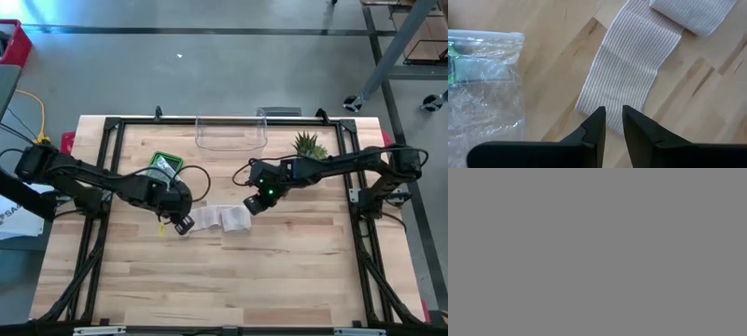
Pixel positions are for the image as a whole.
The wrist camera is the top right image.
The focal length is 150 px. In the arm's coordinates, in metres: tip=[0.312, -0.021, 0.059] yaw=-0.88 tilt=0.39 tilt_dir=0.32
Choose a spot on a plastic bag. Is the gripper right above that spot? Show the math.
Plastic bag: pixel (481, 70)
Spot straight below the gripper: (599, 102)
Gap right in the picture ≈ -0.119 m
Gap up in the picture ≈ 0.035 m
Picture right, in the arm's axes = (cos(yaw), sin(yaw)) = (cos(-0.88), sin(-0.88)) = (0.637, -0.771)
Picture up, in the arm's axes = (-sin(yaw), cos(yaw)) = (0.771, 0.637)
Move = gap right × picture right + gap up × picture up = -0.119 × (0.637, -0.771) + 0.035 × (0.771, 0.637) = (-0.049, 0.114) m
Target = tip + move = (0.312, -0.021) + (-0.049, 0.114) = (0.263, 0.093) m
Length of the move = √((-0.049)² + 0.114²) = 0.124 m
Lined up (within 0.02 m)? 0.124 ≥ 0.02, so no
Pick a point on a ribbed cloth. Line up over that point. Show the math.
Ribbed cloth: pixel (628, 74)
Spot straight below the gripper: (599, 102)
Gap right in the picture ≈ 0.034 m
Gap up in the picture ≈ 0.032 m
Picture right, in the arm's axes = (cos(yaw), sin(yaw)) = (cos(-0.88), sin(-0.88)) = (0.637, -0.771)
Picture up, in the arm's axes = (-sin(yaw), cos(yaw)) = (0.771, 0.637)
Move = gap right × picture right + gap up × picture up = 0.034 × (0.637, -0.771) + 0.032 × (0.771, 0.637) = (0.046, -0.006) m
Target = tip + move = (0.312, -0.021) + (0.046, -0.006) = (0.358, -0.027) m
Length of the move = √(0.046² + (-0.006)²) = 0.046 m
Lined up to begin with (within 0.02 m)? 0.046 ≥ 0.02, so no
